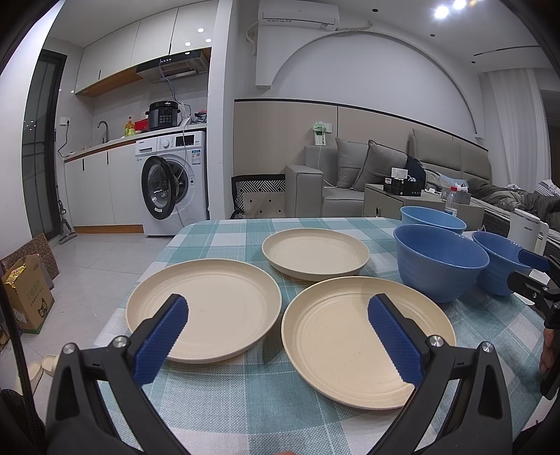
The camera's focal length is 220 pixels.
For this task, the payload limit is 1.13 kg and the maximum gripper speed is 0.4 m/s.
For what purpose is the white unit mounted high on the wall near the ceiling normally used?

Cooling or heating the room's air

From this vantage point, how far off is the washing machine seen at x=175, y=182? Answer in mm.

1289 millimeters.

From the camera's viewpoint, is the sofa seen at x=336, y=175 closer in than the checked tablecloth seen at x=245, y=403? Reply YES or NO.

NO.

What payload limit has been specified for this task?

1.13 kg

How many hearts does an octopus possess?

An octopus possesses three hearts.

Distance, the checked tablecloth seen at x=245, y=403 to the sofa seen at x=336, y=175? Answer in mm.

2018 millimeters.

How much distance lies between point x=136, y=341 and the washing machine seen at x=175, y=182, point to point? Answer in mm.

1430 millimeters.

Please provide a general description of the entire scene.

The photograph shows an indoor living space with a cloth-covered table in the foreground holding cream-coloured oval basins and several blue tubs. Behind the table are a grey sofa with cushions and, on the left, a kitchen area with white cabinets and a washing machine. Blue and black gripper fingers are visible along the lower part of the image.

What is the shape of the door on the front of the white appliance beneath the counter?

Round

